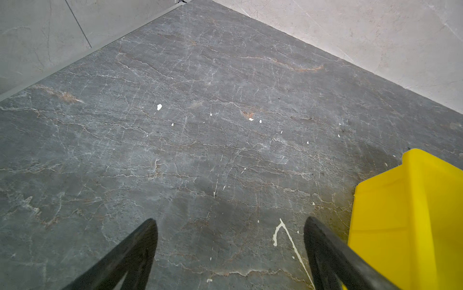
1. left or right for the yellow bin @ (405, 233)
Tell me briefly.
Confirmed: right.
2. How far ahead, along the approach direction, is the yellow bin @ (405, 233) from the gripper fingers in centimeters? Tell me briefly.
The yellow bin @ (405, 233): 1.3 cm.
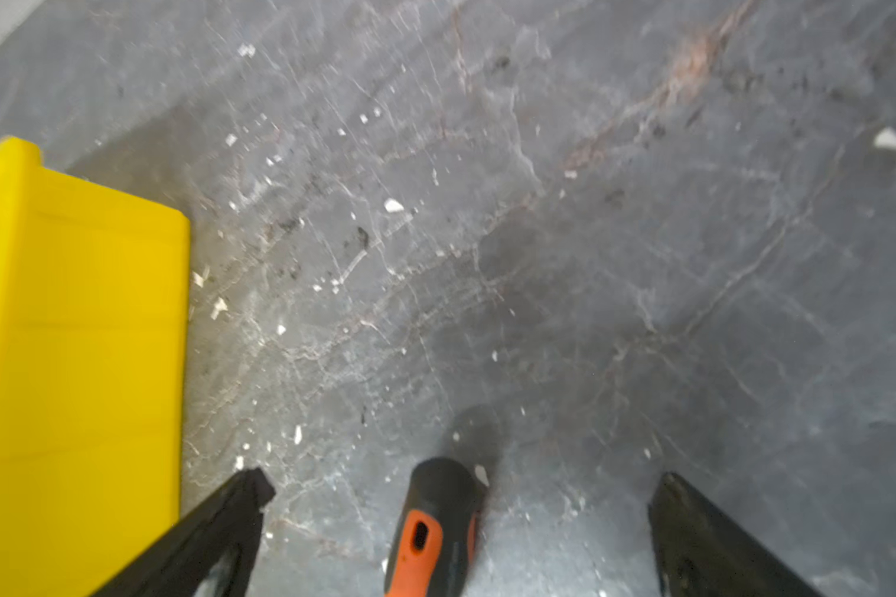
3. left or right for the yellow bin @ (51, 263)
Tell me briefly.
Confirmed: left.
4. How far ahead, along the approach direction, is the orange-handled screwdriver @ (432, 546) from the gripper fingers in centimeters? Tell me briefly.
The orange-handled screwdriver @ (432, 546): 0.5 cm.
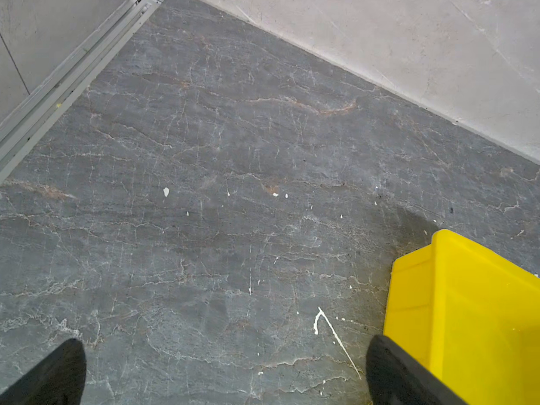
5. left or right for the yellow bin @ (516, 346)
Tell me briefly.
Confirmed: right.
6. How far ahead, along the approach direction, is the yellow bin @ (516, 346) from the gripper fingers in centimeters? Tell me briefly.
The yellow bin @ (516, 346): 15.4 cm.
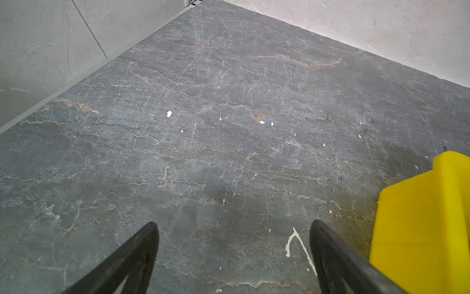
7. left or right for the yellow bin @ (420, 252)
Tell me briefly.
Confirmed: right.
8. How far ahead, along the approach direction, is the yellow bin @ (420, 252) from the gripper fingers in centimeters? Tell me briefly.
The yellow bin @ (420, 252): 0.6 cm.
